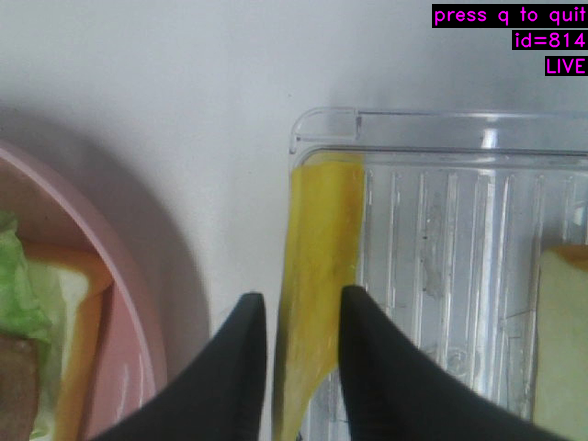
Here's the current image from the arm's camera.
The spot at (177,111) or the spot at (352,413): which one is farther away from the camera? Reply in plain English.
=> It's the spot at (177,111).
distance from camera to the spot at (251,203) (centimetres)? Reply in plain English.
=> 19.1cm or so.
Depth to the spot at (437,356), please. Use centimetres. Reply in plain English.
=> Estimated at 19.2cm.
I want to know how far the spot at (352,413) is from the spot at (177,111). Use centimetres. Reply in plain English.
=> About 13.4cm, straight-line.
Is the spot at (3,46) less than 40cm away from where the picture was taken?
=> Yes.
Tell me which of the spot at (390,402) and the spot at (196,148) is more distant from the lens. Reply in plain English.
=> The spot at (196,148), I'd say.
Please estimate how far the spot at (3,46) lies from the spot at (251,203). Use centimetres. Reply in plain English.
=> I'd say 12.0cm.
